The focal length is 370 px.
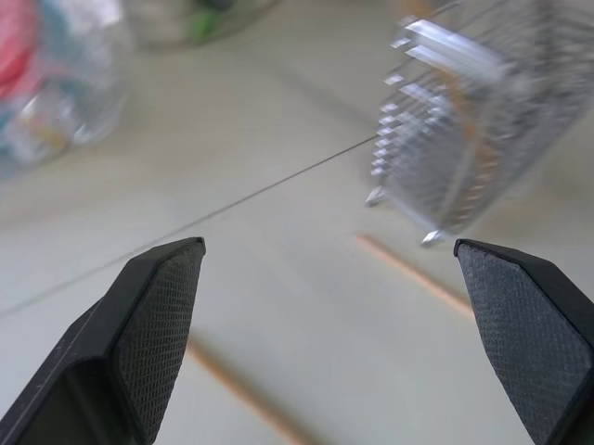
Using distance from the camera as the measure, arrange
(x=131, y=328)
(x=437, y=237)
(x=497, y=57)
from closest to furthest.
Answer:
(x=131, y=328) → (x=497, y=57) → (x=437, y=237)

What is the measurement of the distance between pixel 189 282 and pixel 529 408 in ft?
0.25

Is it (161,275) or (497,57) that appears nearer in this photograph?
(161,275)

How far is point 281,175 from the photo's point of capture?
32.9cm

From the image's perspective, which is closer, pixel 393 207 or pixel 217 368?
pixel 217 368

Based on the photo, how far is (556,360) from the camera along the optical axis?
63 mm

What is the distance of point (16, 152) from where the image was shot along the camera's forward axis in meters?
0.35

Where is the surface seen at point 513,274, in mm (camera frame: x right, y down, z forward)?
(45, 11, 76)

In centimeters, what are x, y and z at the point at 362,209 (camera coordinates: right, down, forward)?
(5.3, -1.2, 29.9)

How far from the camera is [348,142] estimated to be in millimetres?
345

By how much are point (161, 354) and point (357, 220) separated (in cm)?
23.6

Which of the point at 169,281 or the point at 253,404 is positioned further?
the point at 253,404

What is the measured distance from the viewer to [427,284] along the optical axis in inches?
10.07

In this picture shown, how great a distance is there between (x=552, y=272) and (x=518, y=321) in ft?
0.04

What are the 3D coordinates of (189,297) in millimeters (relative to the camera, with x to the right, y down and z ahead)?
(-26, 18, 91)

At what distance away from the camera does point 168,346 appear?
76mm

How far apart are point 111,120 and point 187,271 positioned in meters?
0.32

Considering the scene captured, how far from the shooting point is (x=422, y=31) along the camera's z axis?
0.18 meters

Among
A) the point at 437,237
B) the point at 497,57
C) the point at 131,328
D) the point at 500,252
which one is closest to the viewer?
the point at 131,328

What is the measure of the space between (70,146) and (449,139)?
1.173 ft

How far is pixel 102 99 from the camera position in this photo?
35.2 cm

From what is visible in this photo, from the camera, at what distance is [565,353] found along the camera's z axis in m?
0.06

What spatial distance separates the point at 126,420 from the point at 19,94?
1.187ft
